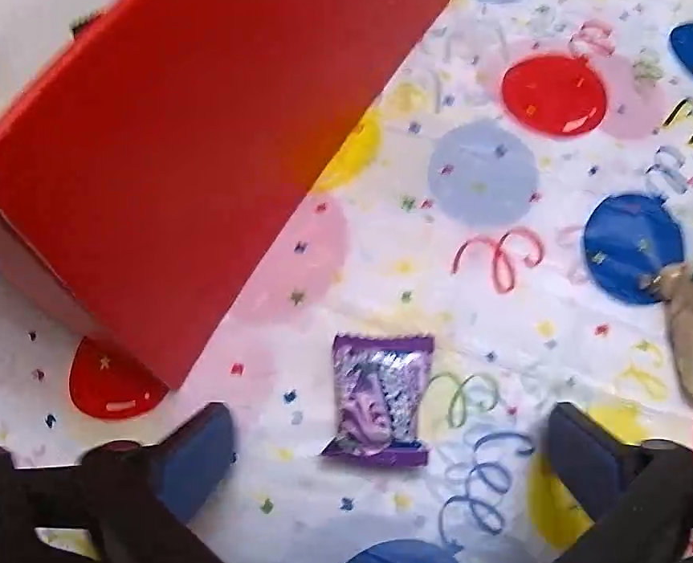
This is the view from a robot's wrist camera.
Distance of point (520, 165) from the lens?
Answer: ~20.4 centimetres
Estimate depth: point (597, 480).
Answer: ~10.9 centimetres
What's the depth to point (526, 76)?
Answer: ~22.5 centimetres
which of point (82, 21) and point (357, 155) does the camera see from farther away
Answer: Point (82, 21)
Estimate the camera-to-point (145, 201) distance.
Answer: ~12.5 centimetres
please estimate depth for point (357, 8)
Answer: ~17.4 centimetres
